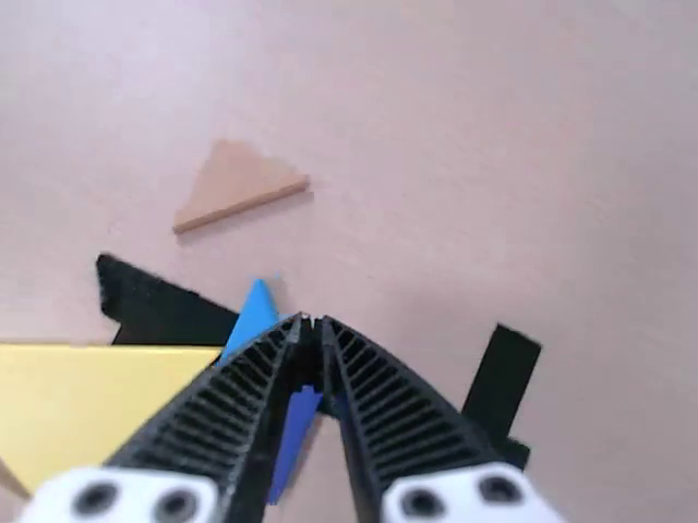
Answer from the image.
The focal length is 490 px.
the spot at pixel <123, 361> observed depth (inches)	6
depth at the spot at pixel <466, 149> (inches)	7
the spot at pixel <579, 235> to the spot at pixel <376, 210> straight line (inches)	3
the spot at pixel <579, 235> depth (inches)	7
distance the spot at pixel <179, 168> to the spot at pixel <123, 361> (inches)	3
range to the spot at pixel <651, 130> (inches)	7
